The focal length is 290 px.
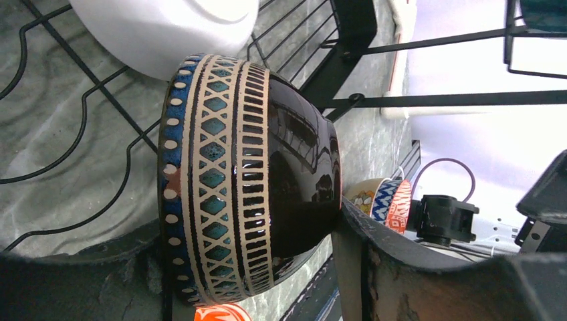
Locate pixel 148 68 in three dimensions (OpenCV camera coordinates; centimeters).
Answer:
(-7.6, -5.3, 16.3)

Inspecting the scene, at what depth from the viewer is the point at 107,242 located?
80mm

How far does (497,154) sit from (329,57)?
0.579 metres

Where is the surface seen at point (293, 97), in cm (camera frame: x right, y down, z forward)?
(0.4, -2.5, 11.0)

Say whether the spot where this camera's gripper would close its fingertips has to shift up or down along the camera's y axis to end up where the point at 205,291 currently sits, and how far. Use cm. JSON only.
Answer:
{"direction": "down", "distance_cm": 2.7}

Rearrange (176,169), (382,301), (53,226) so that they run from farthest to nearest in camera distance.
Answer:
(53,226) → (176,169) → (382,301)

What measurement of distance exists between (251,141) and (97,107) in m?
0.138

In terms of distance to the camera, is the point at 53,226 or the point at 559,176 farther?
the point at 559,176

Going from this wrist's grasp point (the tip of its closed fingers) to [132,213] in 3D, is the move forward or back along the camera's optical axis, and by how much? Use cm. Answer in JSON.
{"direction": "forward", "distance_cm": 4.8}

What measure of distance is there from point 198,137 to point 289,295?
12.61 inches

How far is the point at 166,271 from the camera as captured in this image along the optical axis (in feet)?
0.271

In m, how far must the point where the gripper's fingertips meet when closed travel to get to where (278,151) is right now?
0.059

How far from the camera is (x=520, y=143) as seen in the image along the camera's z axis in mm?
641

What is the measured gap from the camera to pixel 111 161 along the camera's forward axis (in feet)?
0.606

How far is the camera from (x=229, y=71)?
0.101m

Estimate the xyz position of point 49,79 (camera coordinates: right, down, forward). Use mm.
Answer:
(-128, -45, 157)

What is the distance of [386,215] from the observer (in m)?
0.367

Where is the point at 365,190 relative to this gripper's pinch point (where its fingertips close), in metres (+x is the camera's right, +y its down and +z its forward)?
(0.122, 0.023, 0.254)

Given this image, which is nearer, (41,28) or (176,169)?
(176,169)

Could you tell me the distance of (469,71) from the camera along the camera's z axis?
64.8cm

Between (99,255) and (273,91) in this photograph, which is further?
(273,91)

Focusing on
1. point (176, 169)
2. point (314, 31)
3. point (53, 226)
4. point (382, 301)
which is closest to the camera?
point (382, 301)

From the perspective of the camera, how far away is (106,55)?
17.7 cm

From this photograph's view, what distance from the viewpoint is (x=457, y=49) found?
64.8 cm

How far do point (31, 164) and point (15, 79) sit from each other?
0.152 ft

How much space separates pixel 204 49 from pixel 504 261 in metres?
0.159

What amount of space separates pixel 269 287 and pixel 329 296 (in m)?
0.367
